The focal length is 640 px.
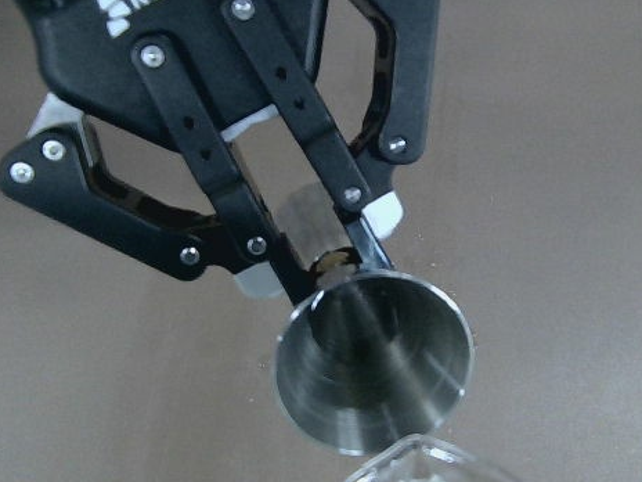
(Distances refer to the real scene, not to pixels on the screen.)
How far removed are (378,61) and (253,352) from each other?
22.9 cm

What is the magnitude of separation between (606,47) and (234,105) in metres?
0.32

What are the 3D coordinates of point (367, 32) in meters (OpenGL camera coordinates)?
(0.028, 0.127, -0.391)

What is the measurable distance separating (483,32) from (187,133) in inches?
11.05

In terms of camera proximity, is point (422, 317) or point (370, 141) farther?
point (370, 141)

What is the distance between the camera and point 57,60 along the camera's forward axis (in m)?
0.17

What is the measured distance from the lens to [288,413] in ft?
0.49

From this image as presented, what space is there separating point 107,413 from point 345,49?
0.25m

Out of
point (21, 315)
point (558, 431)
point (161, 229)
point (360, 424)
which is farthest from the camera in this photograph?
point (558, 431)

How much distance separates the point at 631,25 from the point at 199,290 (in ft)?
1.05

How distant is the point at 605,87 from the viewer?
0.40m

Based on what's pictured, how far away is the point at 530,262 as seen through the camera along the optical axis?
1.297ft

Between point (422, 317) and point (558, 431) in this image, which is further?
point (558, 431)

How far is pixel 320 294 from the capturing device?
148mm

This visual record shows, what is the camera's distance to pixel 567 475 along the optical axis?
0.39 meters

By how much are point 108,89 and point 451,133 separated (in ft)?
0.85

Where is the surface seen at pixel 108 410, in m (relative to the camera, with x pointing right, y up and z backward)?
(-0.120, -0.097, -0.371)

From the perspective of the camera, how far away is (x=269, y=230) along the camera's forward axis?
18.8 cm

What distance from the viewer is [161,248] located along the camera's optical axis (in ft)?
0.61

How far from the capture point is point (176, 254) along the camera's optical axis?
0.19 metres

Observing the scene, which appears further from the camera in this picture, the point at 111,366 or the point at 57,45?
the point at 111,366

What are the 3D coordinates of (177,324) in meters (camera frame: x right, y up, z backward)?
(-0.082, -0.049, -0.376)

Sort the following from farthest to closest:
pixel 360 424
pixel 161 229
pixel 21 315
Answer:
pixel 21 315
pixel 161 229
pixel 360 424
